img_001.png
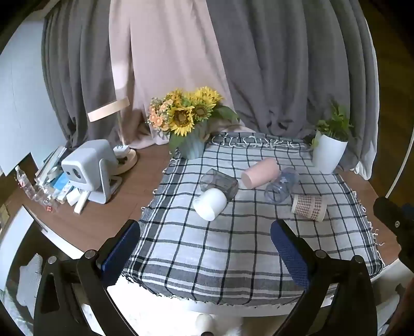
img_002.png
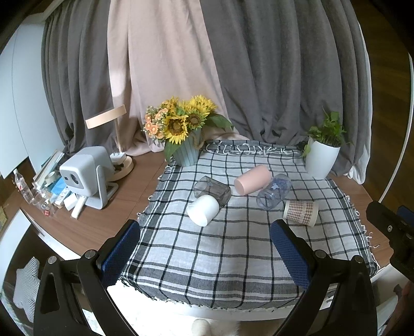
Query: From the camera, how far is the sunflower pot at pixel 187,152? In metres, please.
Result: 0.604
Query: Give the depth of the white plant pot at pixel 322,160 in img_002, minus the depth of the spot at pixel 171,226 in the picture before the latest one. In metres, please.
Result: 0.086
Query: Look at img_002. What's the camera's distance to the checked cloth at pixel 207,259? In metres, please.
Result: 0.326
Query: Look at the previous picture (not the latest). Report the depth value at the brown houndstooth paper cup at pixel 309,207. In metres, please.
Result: 0.333
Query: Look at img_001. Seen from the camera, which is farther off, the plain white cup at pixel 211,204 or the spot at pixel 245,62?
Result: spot at pixel 245,62
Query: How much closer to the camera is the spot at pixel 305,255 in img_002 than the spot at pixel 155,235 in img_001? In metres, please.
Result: 0.303
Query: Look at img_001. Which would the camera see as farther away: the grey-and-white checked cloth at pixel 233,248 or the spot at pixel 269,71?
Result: spot at pixel 269,71
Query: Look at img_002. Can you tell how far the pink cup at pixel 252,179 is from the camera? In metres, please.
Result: 0.467
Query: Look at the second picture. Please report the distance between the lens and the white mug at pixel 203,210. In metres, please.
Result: 0.379
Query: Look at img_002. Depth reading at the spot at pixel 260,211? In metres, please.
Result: 0.430
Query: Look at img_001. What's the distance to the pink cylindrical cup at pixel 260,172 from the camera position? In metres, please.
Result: 0.450
